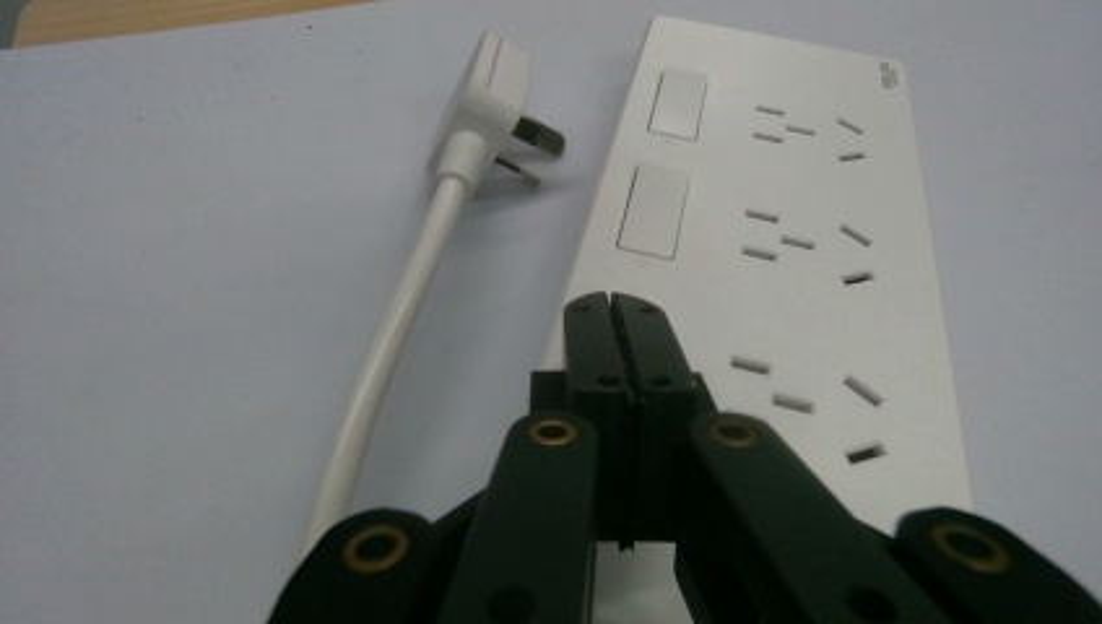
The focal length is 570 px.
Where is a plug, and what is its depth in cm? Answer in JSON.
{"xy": [484, 120], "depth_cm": 15.1}
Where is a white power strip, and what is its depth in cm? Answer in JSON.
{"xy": [760, 227], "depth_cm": 14.1}
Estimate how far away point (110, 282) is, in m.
0.153
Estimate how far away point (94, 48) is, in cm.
20.9
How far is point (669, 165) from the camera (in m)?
0.152
